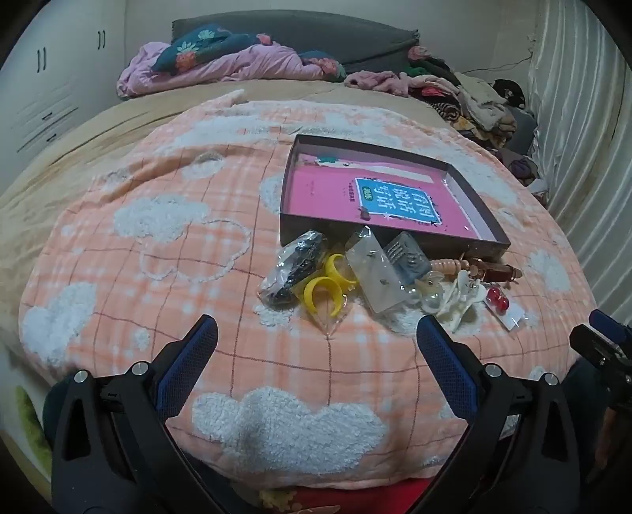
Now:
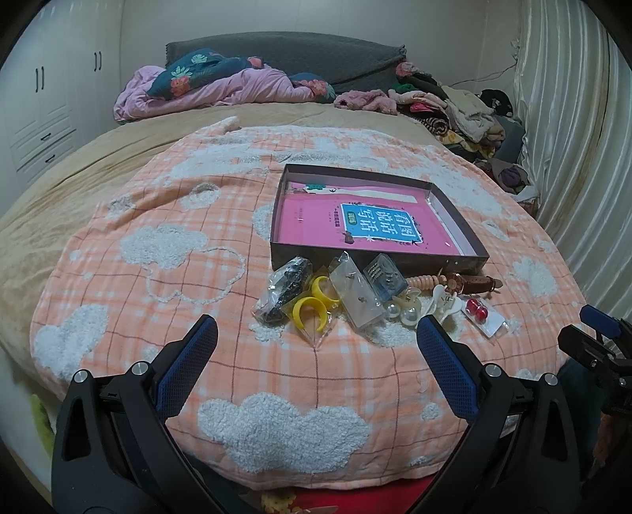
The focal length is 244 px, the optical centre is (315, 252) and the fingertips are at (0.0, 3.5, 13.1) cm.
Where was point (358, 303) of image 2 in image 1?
[378, 286]
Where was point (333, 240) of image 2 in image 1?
[348, 215]
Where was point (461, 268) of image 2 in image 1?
[481, 254]
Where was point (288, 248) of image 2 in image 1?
[300, 220]
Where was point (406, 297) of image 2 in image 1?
[428, 282]
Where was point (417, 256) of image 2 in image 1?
[438, 237]
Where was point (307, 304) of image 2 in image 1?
[320, 285]
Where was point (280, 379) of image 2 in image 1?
[288, 372]
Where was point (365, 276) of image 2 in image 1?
[387, 255]
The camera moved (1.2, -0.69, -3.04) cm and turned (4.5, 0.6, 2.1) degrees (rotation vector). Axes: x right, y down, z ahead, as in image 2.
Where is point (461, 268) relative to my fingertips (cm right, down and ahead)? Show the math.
In image 1: (481, 254)
Lens distortion: too large to triangulate
Estimated depth ≈ 29.7 cm
Right of the camera ≈ 20.4 cm
Down from the camera ≈ 2.3 cm
Offset = (right, down, depth) − fingertips = (20.4, 2.3, 29.7) − (0.0, 3.5, 13.1) = (20.4, -1.2, 16.6) cm
Between the fingers? no
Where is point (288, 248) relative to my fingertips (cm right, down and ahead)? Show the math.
In image 1: (300, 220)
Lens distortion: small
With the camera's turn undone = (300, 220) rotated by (-4.5, -0.6, -2.1) degrees = (297, 240)
Parallax in x = 297 − 288 = 9 px, too small to triangulate
Estimated depth ≈ 26.4 cm
Right of the camera = (x − centre x) × depth ÷ focal length = (288 − 315) × 26.4 ÷ 244 = -2.9 cm
Down from the camera = (y − centre y) × depth ÷ focal length = (248 − 252) × 26.4 ÷ 244 = -0.4 cm
Offset = (right, down, depth) − fingertips = (-2.9, -0.4, 26.4) − (0.0, 3.5, 13.1) = (-2.9, -3.9, 13.3) cm
Between the fingers? no
